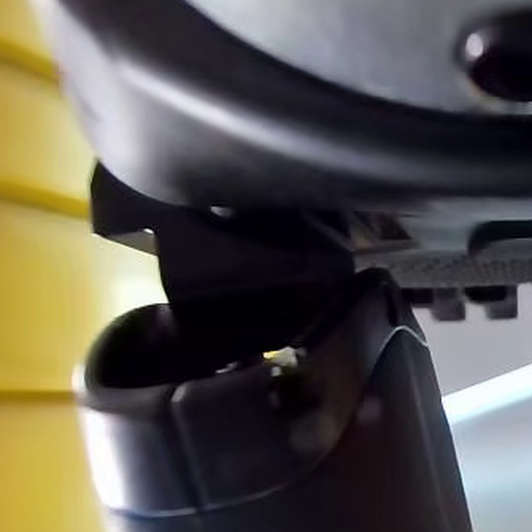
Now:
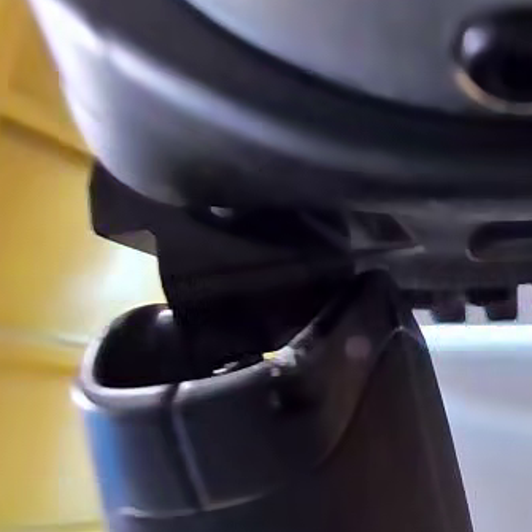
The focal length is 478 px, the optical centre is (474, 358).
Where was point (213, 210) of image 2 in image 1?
on the gripper
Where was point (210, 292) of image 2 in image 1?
on the gripper
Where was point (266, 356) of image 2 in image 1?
on the gripper
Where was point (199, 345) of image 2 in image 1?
on the gripper
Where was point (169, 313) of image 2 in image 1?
on the gripper
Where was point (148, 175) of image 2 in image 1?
on the gripper
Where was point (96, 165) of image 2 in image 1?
on the gripper
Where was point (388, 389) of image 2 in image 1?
on the gripper
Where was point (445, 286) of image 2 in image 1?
on the gripper
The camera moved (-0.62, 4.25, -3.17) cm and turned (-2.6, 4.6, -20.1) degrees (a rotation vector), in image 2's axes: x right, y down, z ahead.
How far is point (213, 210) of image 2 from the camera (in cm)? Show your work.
In image 1: it moves with the camera, so can't triangulate
Depth: about 5.4 cm
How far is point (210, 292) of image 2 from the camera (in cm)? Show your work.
In image 1: it moves with the camera, so can't triangulate
Depth: about 5.8 cm
